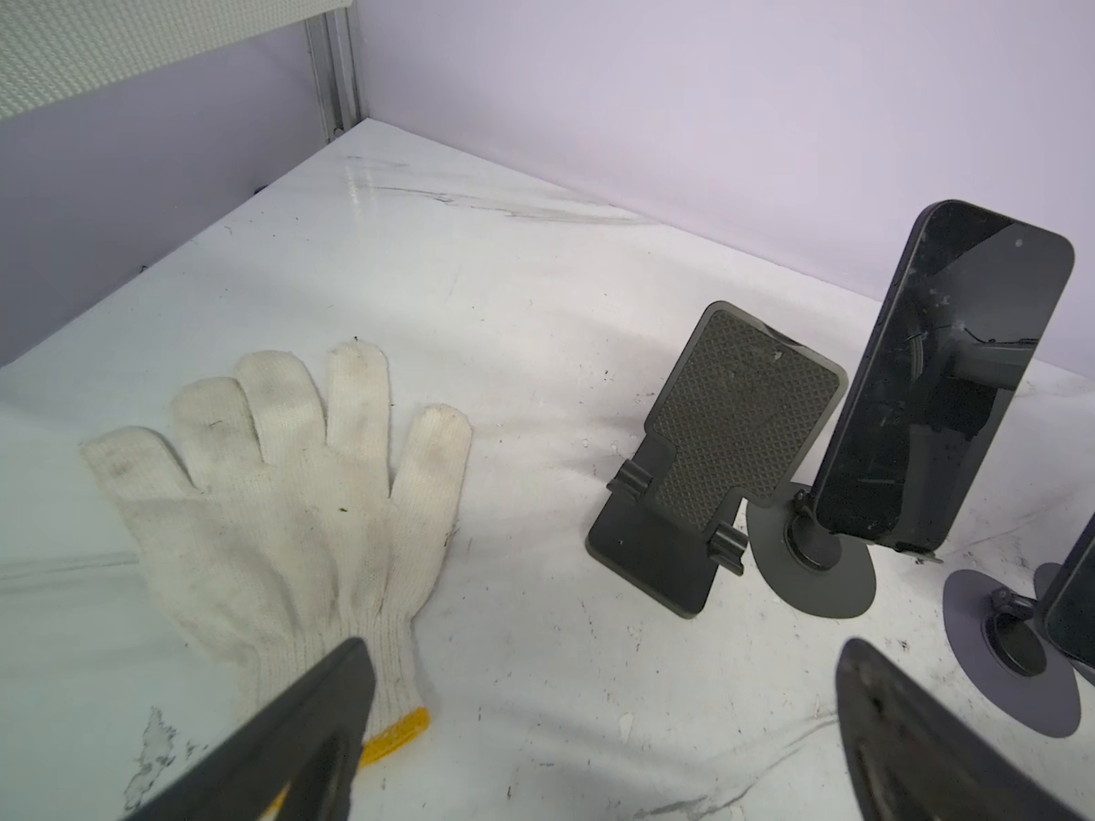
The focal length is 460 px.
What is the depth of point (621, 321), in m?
0.37
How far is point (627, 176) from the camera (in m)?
0.49
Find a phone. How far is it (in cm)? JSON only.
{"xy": [983, 271], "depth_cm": 19.8}
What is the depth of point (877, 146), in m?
0.43
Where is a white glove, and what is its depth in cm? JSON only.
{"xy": [289, 559], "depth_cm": 20.5}
